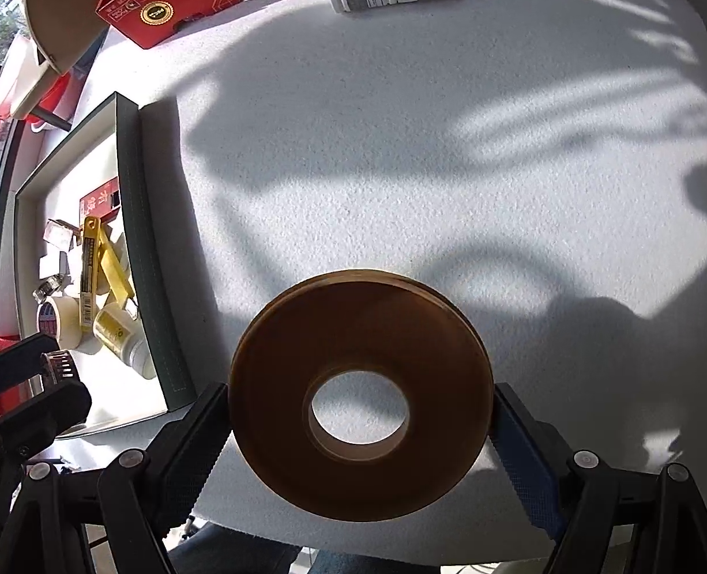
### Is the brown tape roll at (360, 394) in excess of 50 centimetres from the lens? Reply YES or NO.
NO.

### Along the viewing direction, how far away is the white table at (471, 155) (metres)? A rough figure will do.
Approximately 0.22 metres.

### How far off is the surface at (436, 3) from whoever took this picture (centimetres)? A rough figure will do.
Approximately 23 centimetres.

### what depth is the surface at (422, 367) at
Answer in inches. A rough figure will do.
Approximately 4 inches.

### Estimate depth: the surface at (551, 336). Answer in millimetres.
Approximately 203 millimetres.

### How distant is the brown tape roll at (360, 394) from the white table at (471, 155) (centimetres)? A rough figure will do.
Approximately 17 centimetres.

